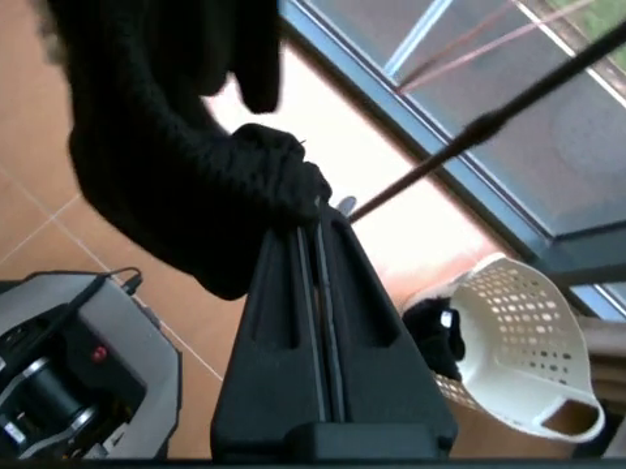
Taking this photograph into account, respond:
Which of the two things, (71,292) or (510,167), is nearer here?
(71,292)

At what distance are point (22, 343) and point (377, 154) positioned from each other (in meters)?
1.12

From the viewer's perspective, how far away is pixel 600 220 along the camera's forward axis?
1.29 metres

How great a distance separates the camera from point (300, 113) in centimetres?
135.6

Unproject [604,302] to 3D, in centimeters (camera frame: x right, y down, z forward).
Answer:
(95.5, 22.6, 147.4)

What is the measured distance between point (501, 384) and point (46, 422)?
1158mm

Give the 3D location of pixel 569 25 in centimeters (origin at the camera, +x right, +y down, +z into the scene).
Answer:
(53.1, -43.7, 92.6)

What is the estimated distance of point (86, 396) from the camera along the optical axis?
2.856 feet

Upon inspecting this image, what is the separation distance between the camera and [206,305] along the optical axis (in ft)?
3.82

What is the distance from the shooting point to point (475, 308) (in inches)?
52.83

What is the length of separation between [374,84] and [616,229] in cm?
80.8

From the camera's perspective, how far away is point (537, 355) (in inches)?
47.26

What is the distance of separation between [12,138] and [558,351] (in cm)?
158.2

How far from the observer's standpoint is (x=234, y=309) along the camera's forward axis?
1186mm

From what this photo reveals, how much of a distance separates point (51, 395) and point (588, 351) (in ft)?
4.49

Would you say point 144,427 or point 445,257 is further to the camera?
point 445,257

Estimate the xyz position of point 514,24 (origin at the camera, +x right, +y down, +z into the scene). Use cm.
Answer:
(45.6, -48.0, 100.2)

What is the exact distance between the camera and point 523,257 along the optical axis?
148.9 centimetres

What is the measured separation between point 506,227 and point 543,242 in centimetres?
14.1

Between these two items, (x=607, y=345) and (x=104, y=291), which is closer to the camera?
(x=104, y=291)

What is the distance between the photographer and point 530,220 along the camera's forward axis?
147.0 centimetres
